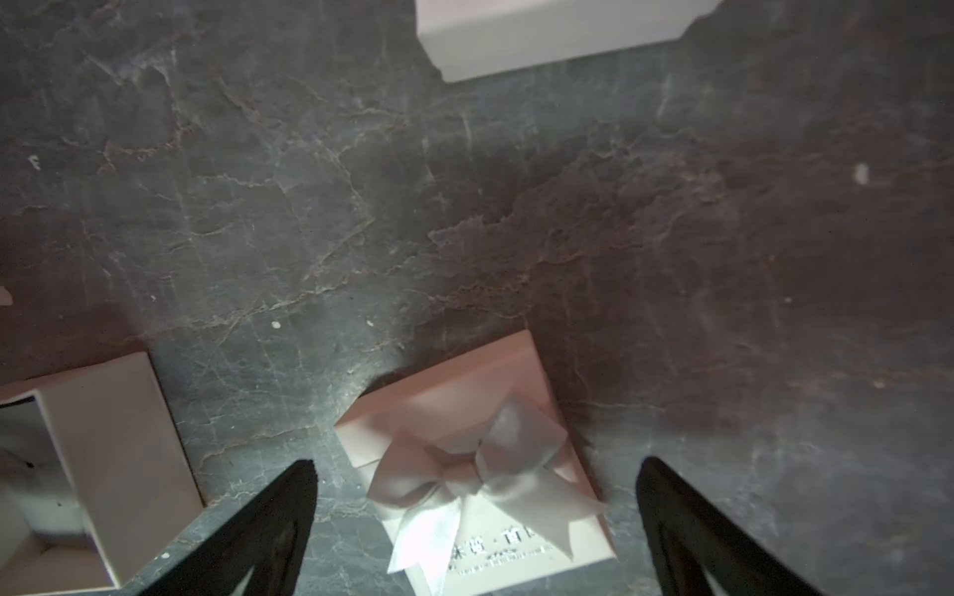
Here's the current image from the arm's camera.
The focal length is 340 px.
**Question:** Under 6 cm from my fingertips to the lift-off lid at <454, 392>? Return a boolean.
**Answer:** true

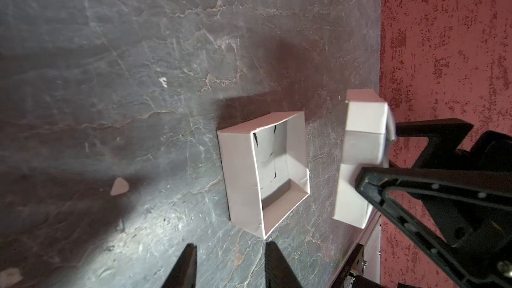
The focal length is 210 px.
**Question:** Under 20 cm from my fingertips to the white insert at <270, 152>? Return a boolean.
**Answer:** true

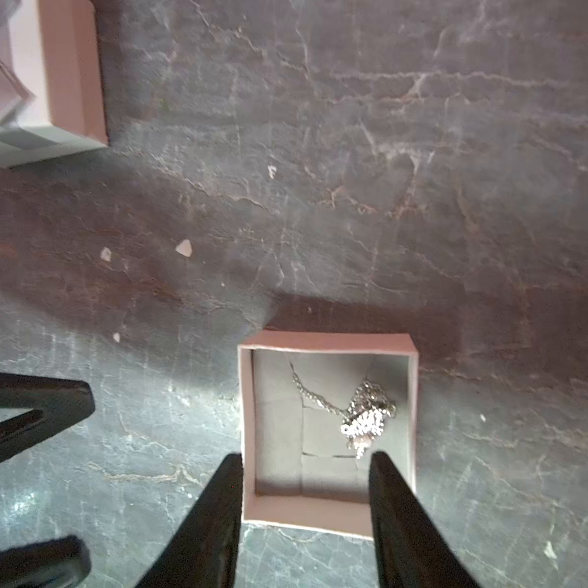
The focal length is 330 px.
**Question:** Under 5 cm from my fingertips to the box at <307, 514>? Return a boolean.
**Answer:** false

